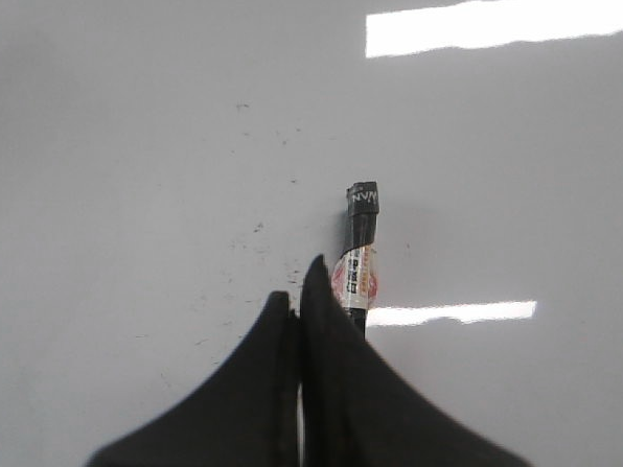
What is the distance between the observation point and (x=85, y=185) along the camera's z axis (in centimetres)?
36.0

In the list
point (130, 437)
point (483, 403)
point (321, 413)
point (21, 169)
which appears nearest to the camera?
point (130, 437)

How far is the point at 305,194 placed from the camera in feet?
1.162

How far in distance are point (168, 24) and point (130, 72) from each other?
0.048 metres

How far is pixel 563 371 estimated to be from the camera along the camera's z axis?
326 mm

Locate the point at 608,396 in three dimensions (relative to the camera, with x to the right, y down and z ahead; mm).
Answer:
(181, 99, 323)

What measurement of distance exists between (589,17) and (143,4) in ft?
1.092

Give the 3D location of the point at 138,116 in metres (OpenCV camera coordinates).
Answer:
(-0.126, -0.085, 0.370)

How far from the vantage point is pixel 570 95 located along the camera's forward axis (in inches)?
14.27

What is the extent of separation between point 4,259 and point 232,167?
16.7 centimetres

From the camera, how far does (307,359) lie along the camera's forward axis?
0.105m

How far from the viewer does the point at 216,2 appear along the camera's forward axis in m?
0.386

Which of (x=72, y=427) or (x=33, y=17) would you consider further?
(x=33, y=17)

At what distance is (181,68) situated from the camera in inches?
14.82

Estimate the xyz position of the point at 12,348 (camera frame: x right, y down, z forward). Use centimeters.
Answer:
(-19.6, 7.5, 34.0)

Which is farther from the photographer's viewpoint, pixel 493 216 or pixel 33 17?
pixel 33 17

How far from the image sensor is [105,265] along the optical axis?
13.71 inches

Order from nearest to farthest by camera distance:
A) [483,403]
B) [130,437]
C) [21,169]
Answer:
1. [130,437]
2. [483,403]
3. [21,169]

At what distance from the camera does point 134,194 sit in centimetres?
35.8

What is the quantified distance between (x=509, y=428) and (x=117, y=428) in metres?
0.241

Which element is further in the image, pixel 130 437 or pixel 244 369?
pixel 244 369

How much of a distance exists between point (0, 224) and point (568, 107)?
40.5 cm

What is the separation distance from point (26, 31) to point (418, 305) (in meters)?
0.355
